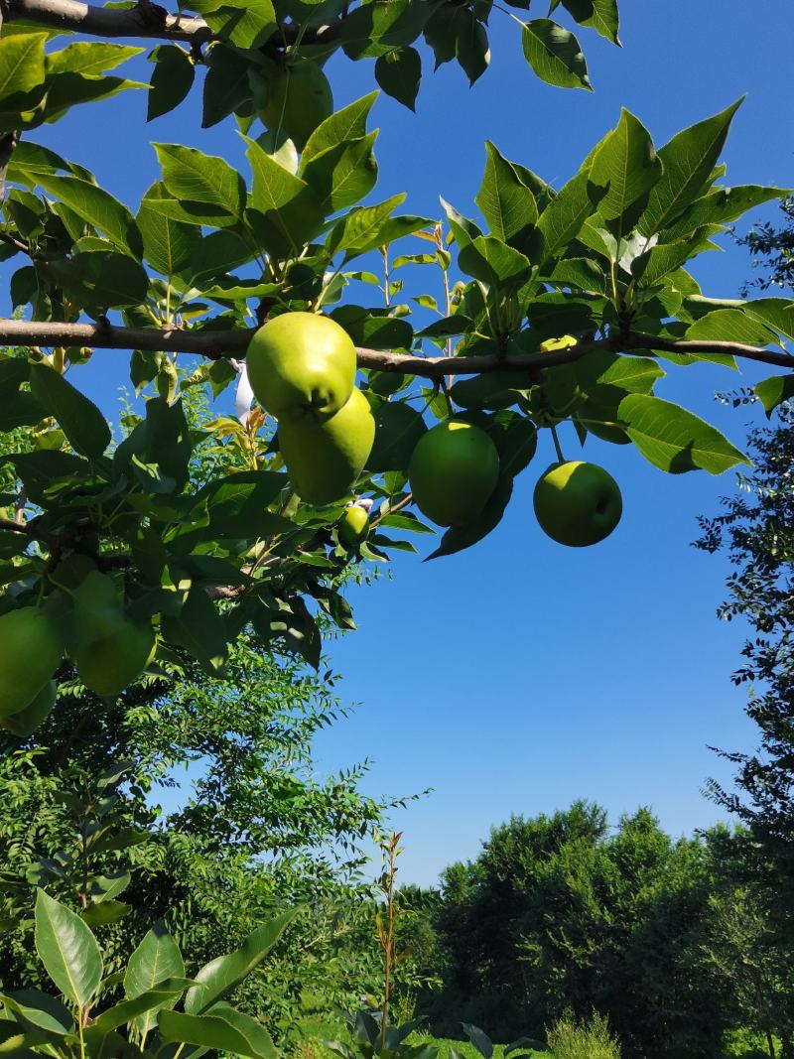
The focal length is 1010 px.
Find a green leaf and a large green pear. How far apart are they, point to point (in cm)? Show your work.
Green leaf: at (685, 170), depth: about 58.2 cm
Large green pear: at (329, 451), depth: about 54.9 cm
Gap across the image: about 26.0 cm
Depth gap = 58.2 - 54.9 = 3.3 cm
Distance = sqrt(gap across the image^2 + depth gap^2) = sqrt(26.0^2 + 3.3^2) = 26.2 cm
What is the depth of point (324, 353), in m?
0.511
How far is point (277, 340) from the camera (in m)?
0.510
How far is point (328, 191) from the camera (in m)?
0.552
